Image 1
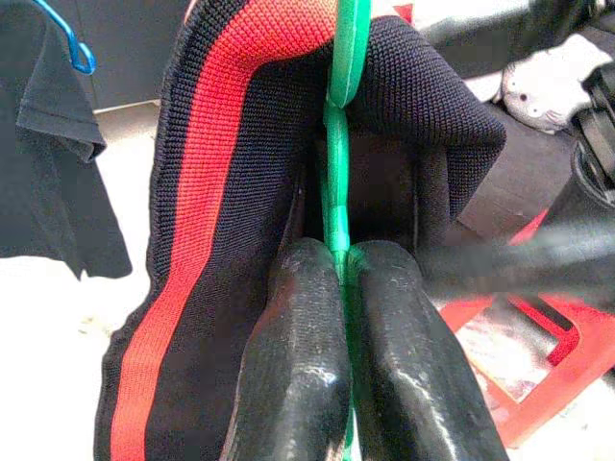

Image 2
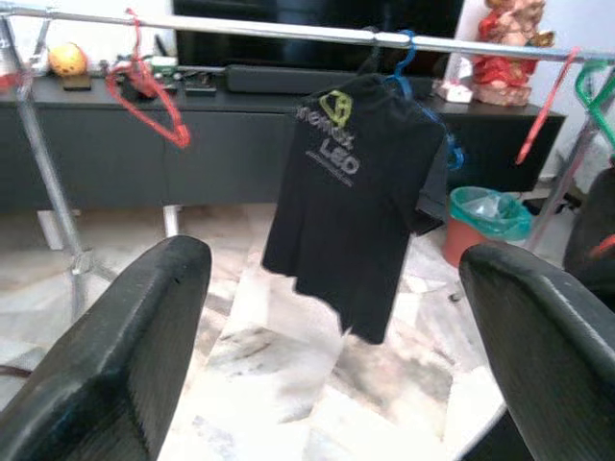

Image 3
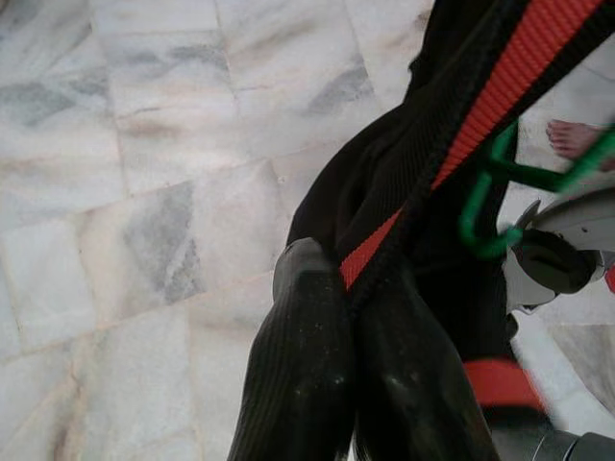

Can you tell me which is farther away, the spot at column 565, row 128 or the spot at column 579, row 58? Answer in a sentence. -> The spot at column 565, row 128 is deeper.
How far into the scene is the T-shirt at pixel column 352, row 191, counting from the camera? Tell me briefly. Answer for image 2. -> About 76.4 centimetres from the camera.
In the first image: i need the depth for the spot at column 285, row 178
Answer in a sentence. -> It's roughly 9.6 centimetres from the lens.
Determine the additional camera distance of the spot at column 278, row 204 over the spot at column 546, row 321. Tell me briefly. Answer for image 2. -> Roughly 91.5 centimetres farther from the camera.
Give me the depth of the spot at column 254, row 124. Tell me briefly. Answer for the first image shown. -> Somewhere near 8.2 centimetres.
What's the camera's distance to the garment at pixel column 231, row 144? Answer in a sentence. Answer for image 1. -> I'd say 8.2 centimetres.
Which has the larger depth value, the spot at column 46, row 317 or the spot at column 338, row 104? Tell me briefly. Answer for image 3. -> The spot at column 338, row 104.
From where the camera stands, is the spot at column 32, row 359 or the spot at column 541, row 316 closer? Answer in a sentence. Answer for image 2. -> That's the spot at column 541, row 316.
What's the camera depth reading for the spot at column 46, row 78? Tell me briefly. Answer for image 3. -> About 88.5 centimetres from the camera.
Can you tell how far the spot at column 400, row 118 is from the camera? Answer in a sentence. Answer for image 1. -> It's about 8.0 centimetres away.
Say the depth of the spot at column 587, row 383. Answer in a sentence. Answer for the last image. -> It's roughly 77.1 centimetres from the lens.
